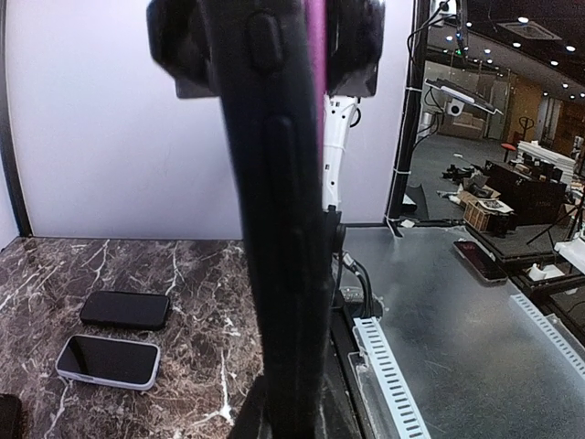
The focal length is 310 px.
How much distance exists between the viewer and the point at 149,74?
0.58 metres

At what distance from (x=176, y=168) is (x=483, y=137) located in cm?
639.5

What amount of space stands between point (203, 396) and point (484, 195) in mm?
3476

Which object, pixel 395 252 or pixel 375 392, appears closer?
pixel 375 392

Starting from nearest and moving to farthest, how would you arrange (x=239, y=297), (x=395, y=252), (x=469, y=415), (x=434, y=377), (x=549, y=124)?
1. (x=469, y=415)
2. (x=434, y=377)
3. (x=239, y=297)
4. (x=395, y=252)
5. (x=549, y=124)

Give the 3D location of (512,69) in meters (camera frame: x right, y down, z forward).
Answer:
(4.128, -2.737, 4.207)

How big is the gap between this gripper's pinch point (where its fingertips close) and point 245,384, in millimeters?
318

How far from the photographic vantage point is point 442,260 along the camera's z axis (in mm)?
657

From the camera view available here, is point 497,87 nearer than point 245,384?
No

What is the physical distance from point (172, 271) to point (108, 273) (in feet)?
0.43

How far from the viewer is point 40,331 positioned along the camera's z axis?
0.38 meters

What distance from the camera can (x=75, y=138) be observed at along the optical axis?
616 mm

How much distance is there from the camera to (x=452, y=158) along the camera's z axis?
4.82m

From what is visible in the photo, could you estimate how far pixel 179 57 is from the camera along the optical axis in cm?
5.4

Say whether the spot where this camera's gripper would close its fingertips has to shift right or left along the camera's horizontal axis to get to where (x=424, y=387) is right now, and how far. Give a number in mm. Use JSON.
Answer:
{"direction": "right", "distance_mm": 187}

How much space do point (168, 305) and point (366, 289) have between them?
342mm

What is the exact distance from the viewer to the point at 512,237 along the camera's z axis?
8.510ft

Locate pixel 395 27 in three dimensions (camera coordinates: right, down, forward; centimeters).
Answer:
(24.8, -43.4, 58.6)

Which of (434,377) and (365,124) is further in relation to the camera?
(365,124)

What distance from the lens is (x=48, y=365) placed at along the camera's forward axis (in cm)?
32.9

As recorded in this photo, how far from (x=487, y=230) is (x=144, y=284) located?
10.051ft

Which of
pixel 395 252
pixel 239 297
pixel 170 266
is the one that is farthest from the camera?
pixel 395 252

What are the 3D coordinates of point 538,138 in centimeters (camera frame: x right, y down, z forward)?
(497.9, -161.0, 461.7)

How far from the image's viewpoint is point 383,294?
546 mm

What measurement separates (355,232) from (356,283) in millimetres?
209

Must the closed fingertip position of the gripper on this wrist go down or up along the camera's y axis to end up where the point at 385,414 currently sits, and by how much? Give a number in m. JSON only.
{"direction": "down", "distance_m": 0.185}

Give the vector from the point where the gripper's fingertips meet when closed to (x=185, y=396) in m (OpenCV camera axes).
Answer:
(-0.127, 0.165, 0.243)
